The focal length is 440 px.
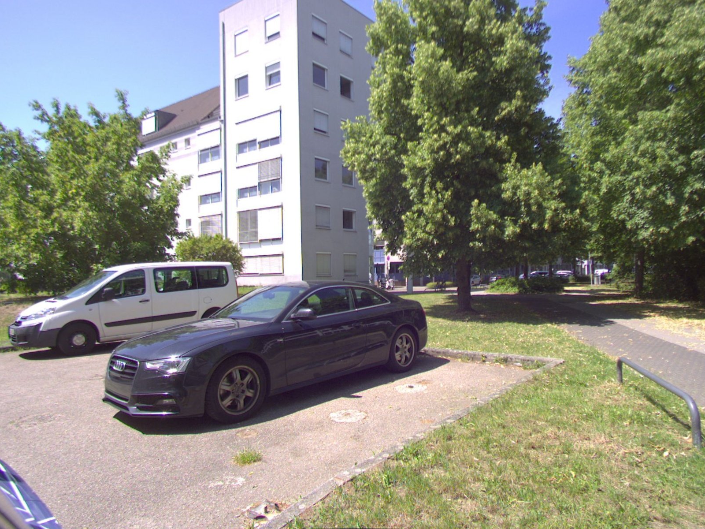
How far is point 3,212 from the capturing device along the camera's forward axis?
17342 millimetres

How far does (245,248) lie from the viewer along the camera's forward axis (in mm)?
30631

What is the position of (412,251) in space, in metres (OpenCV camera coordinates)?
(1.98, -0.44, 14.52)

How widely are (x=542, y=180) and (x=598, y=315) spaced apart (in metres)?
5.26

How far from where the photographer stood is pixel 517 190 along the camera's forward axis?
459 inches

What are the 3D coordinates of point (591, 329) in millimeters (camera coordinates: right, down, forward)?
(5871, 1549, 10683)

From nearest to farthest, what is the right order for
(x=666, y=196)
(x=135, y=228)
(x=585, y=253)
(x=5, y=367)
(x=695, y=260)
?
(x=5, y=367) < (x=666, y=196) < (x=585, y=253) < (x=135, y=228) < (x=695, y=260)

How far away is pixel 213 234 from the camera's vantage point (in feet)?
106

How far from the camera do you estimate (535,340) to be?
8.84m

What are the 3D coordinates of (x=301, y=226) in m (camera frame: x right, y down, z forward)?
(-3.20, -2.30, 27.64)

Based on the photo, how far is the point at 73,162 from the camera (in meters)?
15.9

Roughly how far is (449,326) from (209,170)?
26.4 m

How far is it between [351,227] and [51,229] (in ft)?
65.3

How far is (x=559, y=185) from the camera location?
41.2 ft

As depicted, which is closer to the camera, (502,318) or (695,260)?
(502,318)

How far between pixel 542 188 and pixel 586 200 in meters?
1.86

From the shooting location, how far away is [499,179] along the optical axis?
12.6m

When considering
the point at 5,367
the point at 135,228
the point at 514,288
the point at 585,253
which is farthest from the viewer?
the point at 514,288

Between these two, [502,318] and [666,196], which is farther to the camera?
[502,318]

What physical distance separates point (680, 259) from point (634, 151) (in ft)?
29.8

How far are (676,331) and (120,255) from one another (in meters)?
19.0

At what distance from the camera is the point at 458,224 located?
41.2 ft
